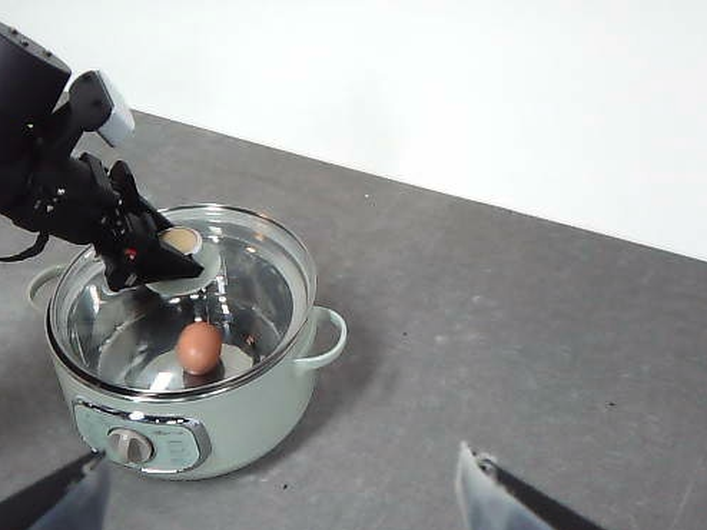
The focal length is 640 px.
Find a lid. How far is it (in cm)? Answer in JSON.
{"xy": [115, 337], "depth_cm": 64.6}
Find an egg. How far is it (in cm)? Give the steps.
Pixel: (201, 337)
Endpoints: (198, 323), (198, 374)
Apparent span = 374 - 323 = 51 px
True span ≈ 4.9 cm
Depth = focal length · true span / apparent span = 640 · 4.9 / 51 = 61.5 cm
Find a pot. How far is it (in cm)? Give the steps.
Pixel: (172, 423)
Endpoints: (67, 405), (315, 283)
Apparent span = √((315 - 67)² + (405 - 283)²) = 276 px
True span ≈ 23.9 cm
Depth = focal length · true span / apparent span = 640 · 23.9 / 276 = 55.4 cm
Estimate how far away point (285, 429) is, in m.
0.598
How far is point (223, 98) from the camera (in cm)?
98.5
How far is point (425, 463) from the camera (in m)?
0.614
